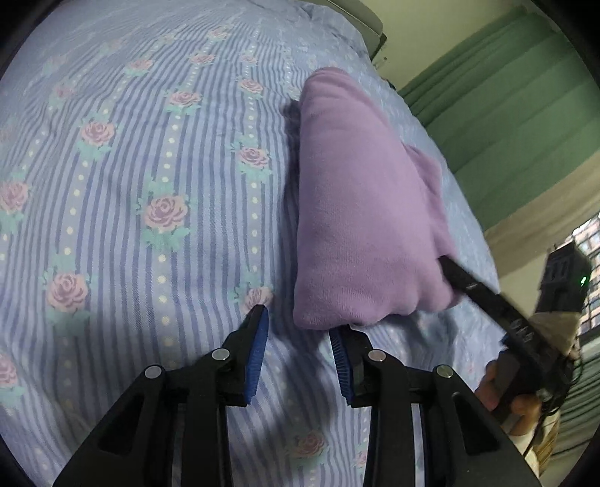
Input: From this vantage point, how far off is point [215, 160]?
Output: 0.112 meters
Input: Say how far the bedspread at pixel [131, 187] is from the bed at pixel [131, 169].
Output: 0.011 meters
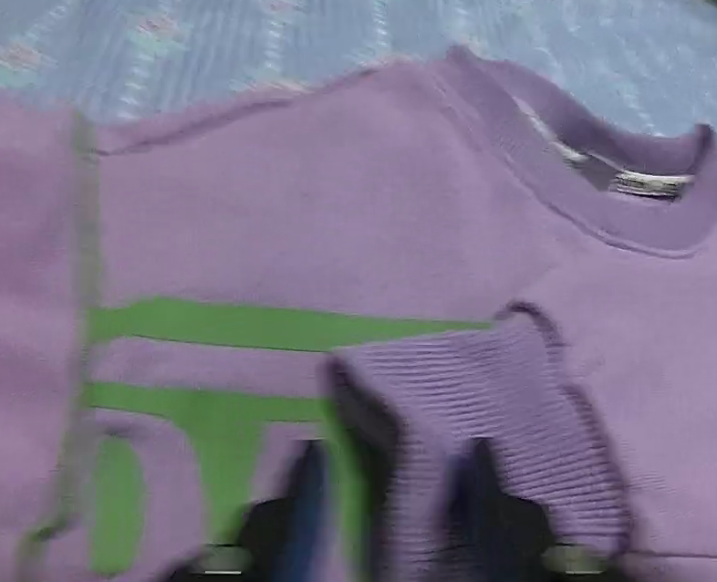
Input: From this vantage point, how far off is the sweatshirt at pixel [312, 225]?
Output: 0.134 meters
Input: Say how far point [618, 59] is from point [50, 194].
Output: 0.337 meters
